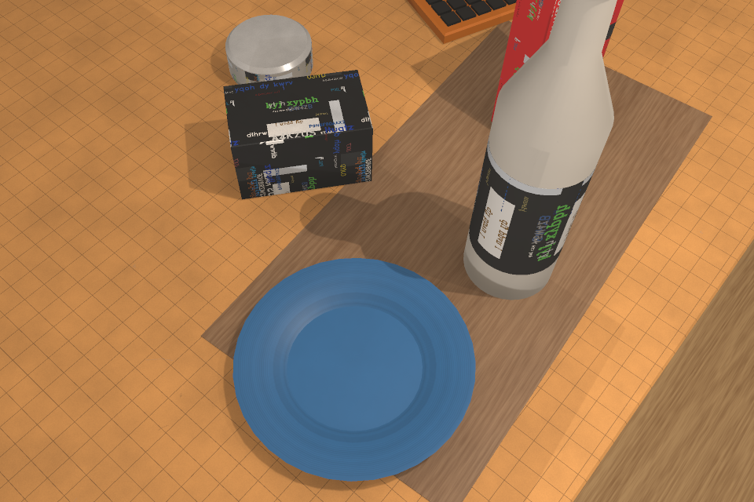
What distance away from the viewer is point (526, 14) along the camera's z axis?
60.9 centimetres

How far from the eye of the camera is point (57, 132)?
28.09 inches

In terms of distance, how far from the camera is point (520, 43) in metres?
0.634

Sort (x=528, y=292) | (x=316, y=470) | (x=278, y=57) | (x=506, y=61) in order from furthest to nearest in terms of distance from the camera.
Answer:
(x=278, y=57)
(x=506, y=61)
(x=528, y=292)
(x=316, y=470)

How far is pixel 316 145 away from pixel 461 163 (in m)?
0.148

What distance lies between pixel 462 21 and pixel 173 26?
30.7 cm

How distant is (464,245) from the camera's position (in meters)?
0.651

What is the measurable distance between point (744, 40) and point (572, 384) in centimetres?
46.5

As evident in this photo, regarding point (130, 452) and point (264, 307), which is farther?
point (264, 307)

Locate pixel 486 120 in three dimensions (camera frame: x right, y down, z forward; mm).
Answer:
(107, -128, 732)

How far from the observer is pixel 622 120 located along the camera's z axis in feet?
2.412

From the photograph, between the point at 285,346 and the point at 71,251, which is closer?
the point at 285,346

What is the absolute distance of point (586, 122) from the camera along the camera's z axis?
457 mm

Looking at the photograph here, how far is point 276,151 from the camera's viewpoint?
62.8cm

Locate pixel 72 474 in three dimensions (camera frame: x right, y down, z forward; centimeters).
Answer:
(-21.8, 16.1, 53.7)

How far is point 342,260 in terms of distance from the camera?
62.3 centimetres

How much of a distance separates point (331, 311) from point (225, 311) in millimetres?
87
